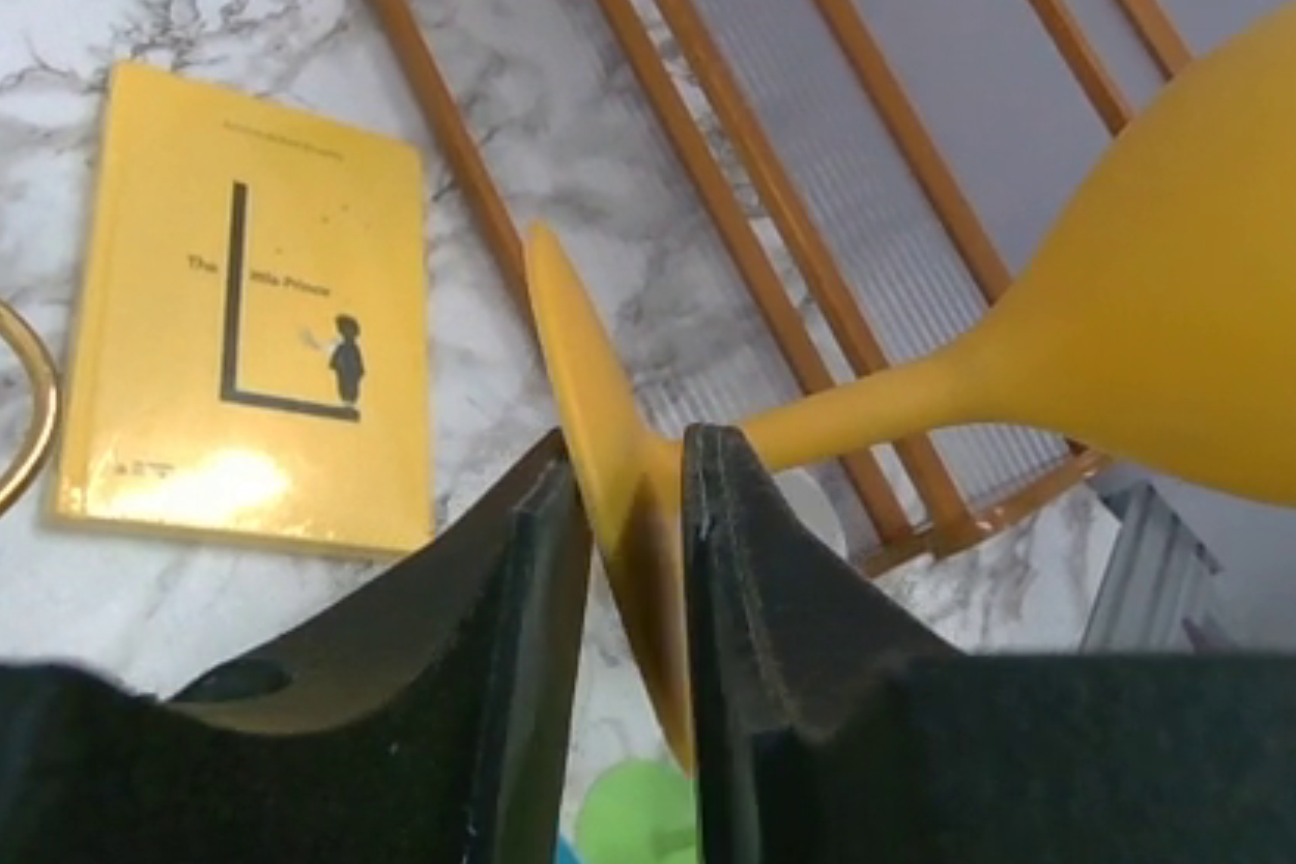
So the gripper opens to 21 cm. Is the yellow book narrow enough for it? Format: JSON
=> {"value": true}
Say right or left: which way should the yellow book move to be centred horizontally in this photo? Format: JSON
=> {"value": "right"}
